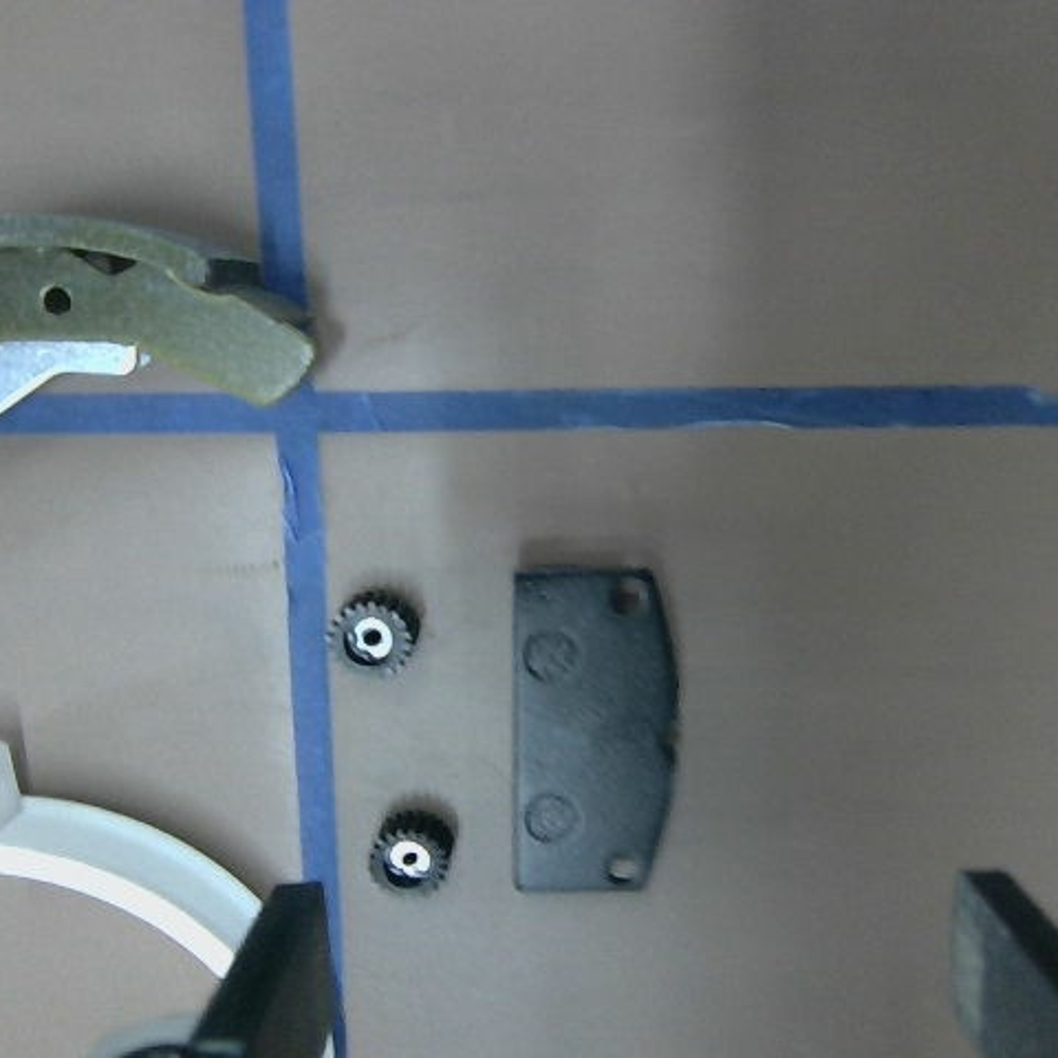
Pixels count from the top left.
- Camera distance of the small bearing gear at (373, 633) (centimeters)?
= 25.8
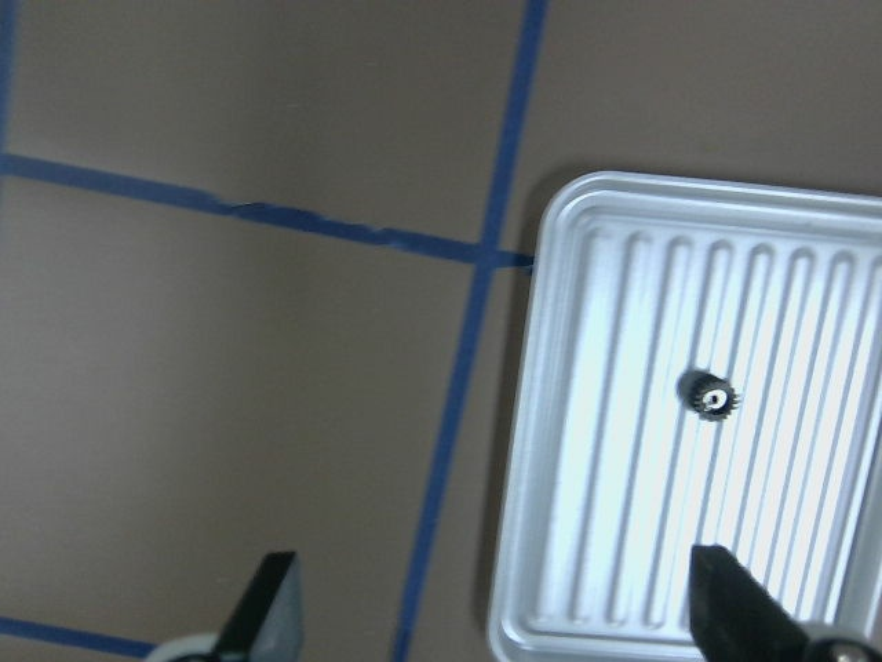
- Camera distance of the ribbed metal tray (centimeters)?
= 31.0
